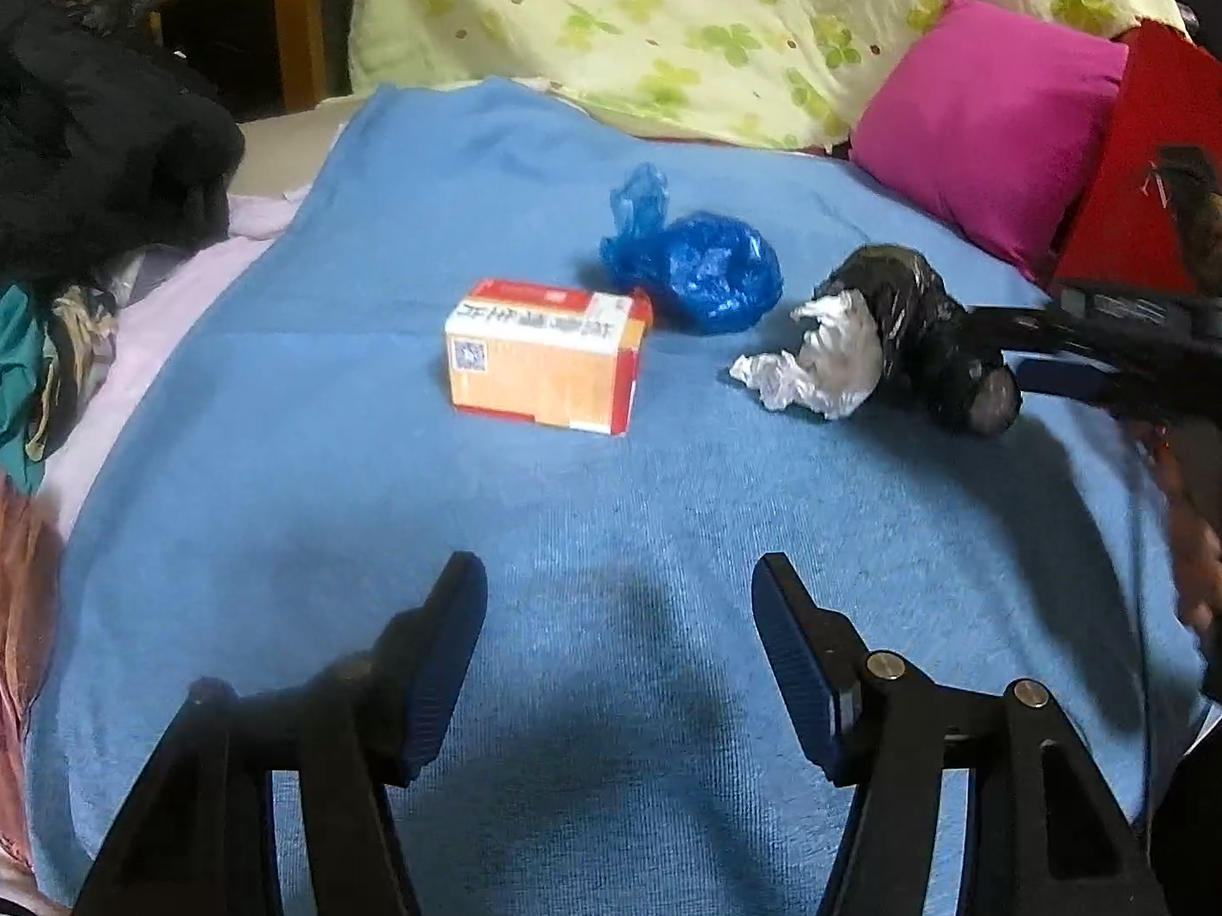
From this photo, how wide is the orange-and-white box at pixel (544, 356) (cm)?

8.2 cm

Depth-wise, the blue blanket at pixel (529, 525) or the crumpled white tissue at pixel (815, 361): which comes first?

The blue blanket

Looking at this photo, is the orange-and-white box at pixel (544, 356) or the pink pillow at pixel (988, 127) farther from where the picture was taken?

The pink pillow

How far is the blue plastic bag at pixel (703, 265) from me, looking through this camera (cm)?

26.1 cm

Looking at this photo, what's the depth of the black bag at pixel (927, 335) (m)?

0.218 m

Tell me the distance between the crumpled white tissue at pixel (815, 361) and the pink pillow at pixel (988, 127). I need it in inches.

18.1 in

